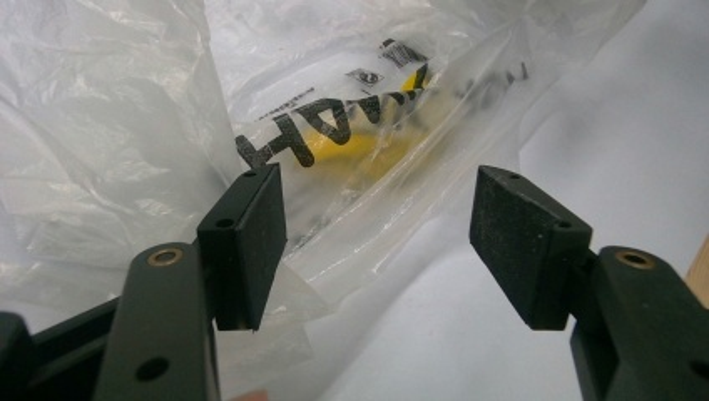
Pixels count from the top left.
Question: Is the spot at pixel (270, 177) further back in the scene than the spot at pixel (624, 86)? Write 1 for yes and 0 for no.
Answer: 0

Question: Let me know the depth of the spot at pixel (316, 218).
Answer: 17.8 centimeters

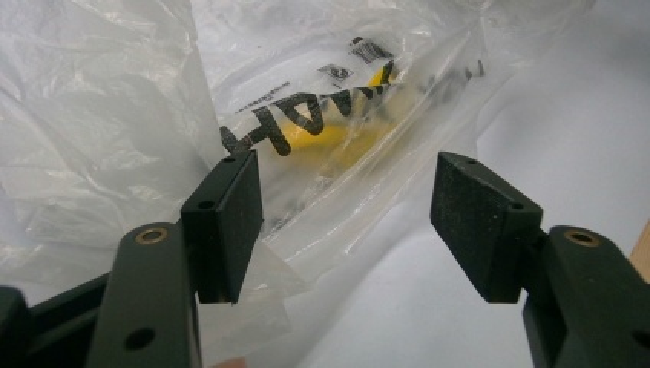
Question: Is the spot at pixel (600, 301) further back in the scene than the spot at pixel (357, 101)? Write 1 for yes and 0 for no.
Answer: 0

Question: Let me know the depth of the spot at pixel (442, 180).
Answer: 10.3 centimeters

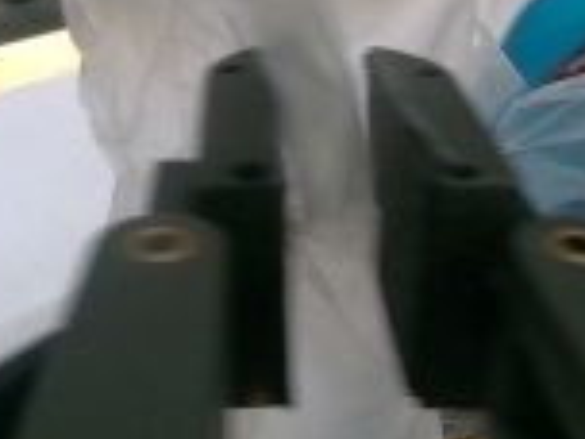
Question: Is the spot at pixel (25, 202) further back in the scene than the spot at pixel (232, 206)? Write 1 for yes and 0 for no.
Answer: 1

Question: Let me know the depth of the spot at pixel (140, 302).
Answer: 6.9 centimeters

